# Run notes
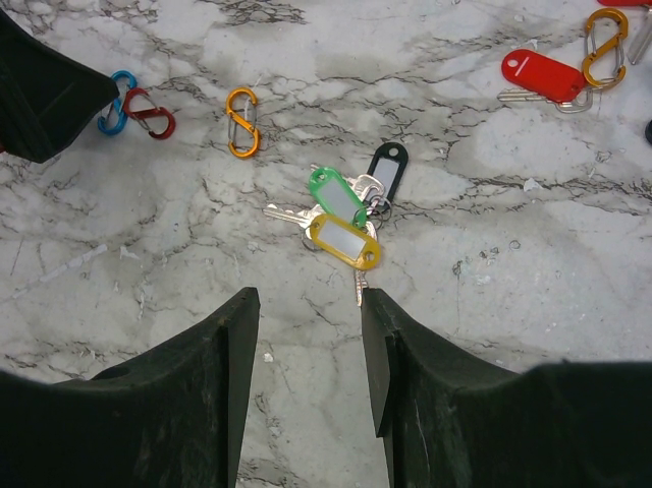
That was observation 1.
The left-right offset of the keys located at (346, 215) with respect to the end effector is 0.8 inches right.
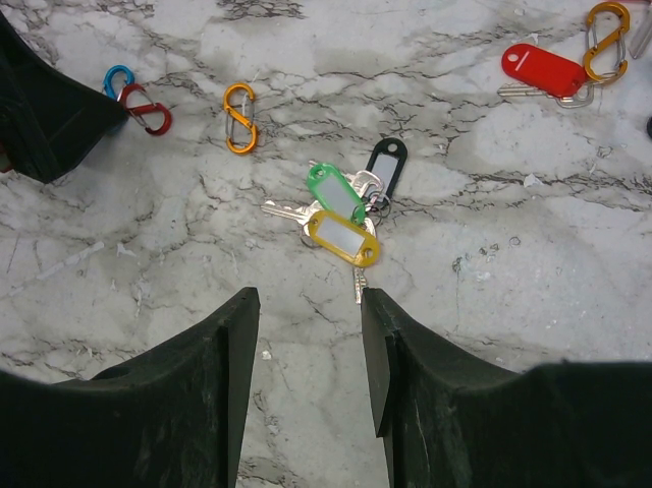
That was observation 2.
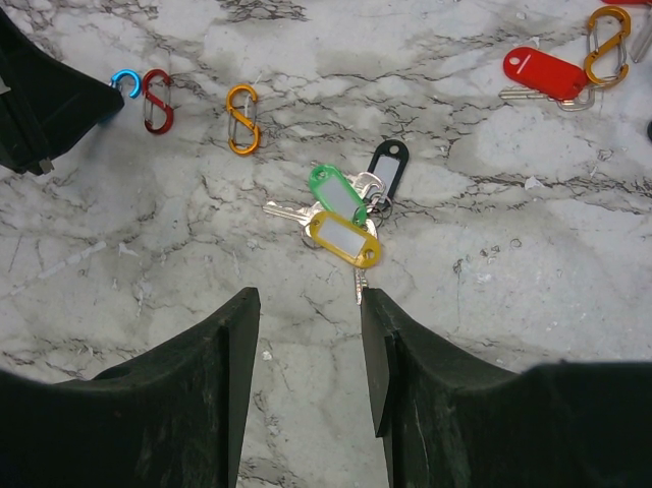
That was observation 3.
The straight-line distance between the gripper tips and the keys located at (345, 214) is 4.4 inches.
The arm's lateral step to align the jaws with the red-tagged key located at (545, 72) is 5.5 inches right.
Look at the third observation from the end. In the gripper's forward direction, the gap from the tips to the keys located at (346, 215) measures 3.7 inches.
